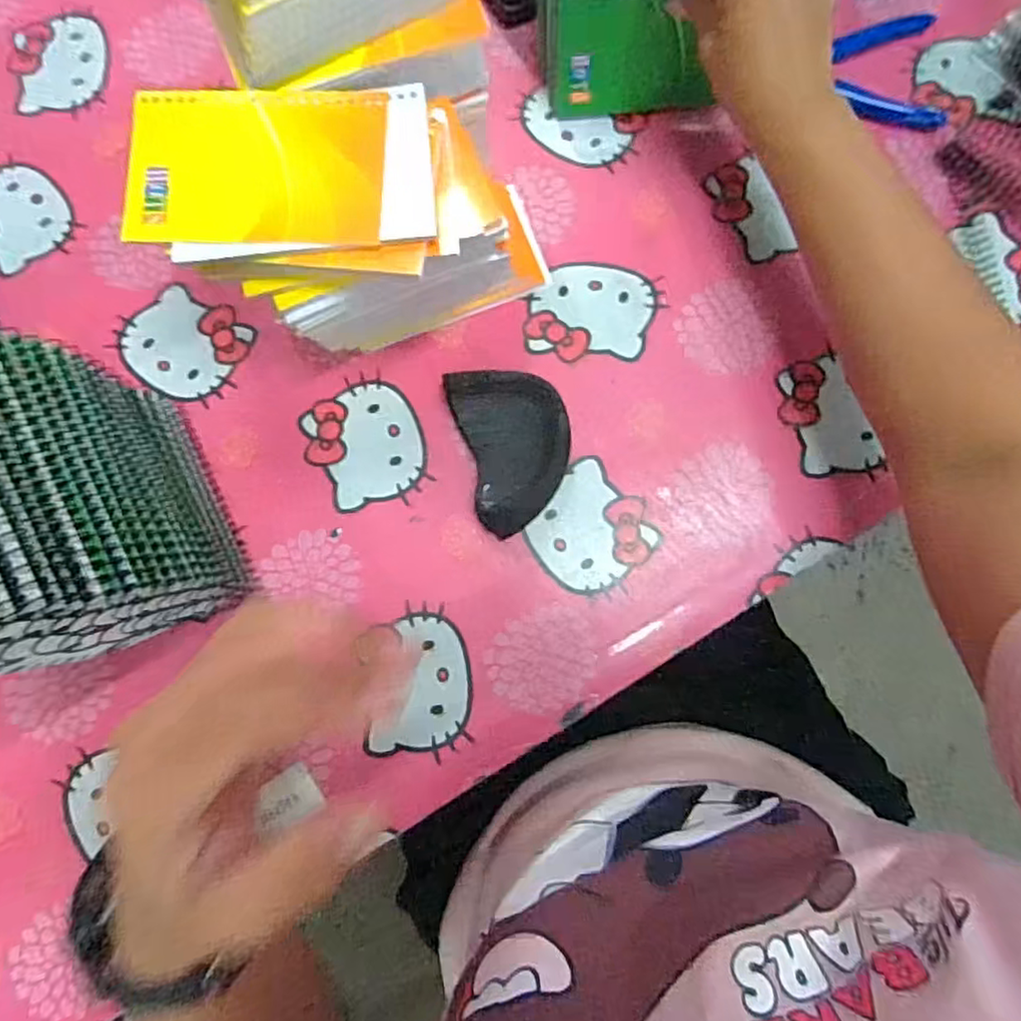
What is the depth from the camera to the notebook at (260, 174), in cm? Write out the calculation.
Edge pixels: (127, 176), (433, 170)
Real size parallel to the image plane ≈ 15.4 cm
Size in pixels = √((433 - 127)² + (176 - 170)²) = 306 px
Focal length ≈ 640 px
Distance = focal length × real size / size in pixels = 640 × 15.4 / 306 = 32.2 cm
